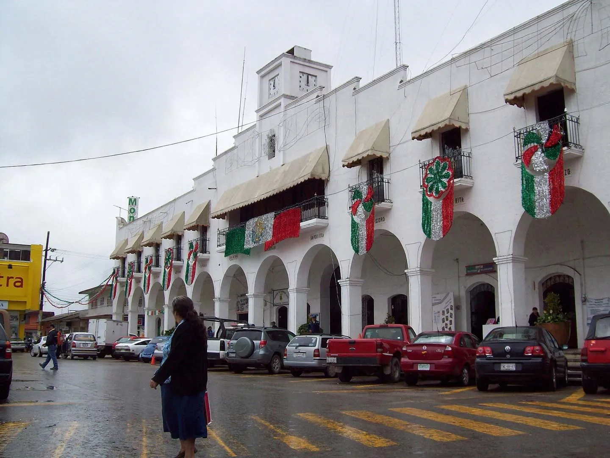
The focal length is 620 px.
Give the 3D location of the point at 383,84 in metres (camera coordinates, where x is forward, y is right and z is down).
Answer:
(23.05, 2.90, -5.33)

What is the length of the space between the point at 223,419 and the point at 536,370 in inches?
265

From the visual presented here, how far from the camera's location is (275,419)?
30.8 ft

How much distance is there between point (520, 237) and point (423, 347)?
5051mm

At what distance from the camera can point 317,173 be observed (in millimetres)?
25031

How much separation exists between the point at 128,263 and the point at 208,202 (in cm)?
1609

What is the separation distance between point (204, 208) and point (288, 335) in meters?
14.5

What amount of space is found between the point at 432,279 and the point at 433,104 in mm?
7094

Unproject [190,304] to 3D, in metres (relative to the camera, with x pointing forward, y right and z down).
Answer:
(6.39, -1.17, 0.77)

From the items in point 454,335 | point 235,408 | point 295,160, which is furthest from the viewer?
point 295,160

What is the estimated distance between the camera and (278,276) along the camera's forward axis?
3397 centimetres

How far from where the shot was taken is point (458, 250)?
23.1m

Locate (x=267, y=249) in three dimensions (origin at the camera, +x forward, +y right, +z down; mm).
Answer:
(27938, -1657, 899)

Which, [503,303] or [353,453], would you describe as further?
[503,303]

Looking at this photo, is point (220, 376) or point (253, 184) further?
point (253, 184)

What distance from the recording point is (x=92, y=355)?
34.4 metres

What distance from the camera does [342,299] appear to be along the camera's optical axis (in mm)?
24094

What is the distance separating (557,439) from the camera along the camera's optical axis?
728cm

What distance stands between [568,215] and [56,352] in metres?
24.1

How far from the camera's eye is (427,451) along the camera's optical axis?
6.82 metres

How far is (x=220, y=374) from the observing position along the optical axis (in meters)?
21.5

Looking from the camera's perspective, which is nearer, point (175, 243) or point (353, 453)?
point (353, 453)

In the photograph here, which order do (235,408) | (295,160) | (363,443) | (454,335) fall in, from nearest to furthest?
(363,443)
(235,408)
(454,335)
(295,160)
